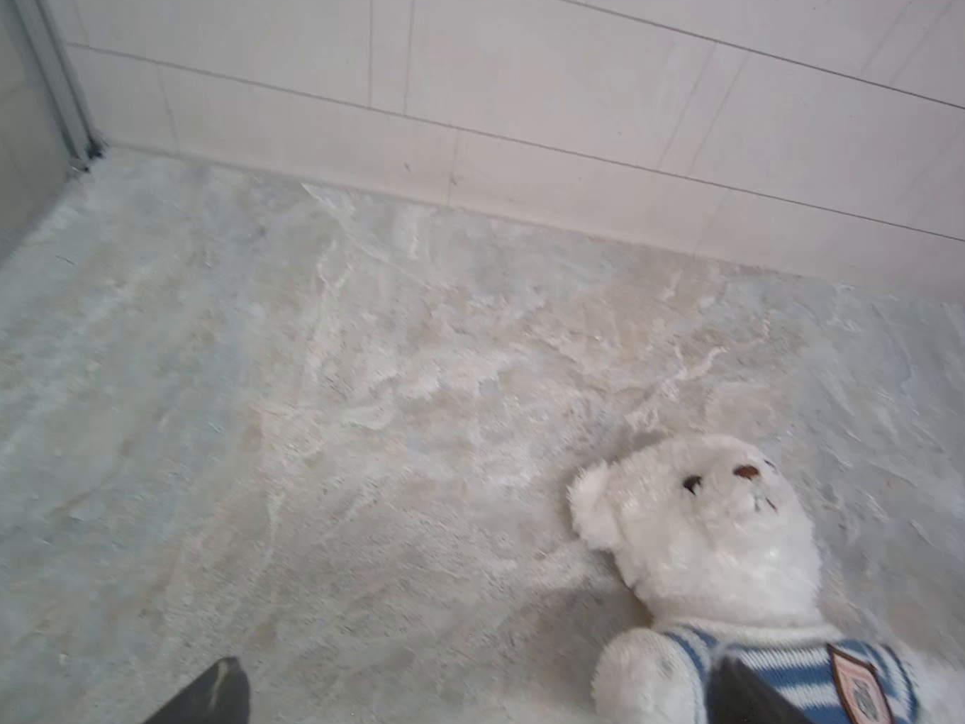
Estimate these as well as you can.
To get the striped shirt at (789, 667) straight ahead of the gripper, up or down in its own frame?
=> Down
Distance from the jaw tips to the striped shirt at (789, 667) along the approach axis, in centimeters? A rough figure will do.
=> ~8 cm
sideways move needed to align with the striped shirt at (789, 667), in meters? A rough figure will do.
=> Right: 0.15 m
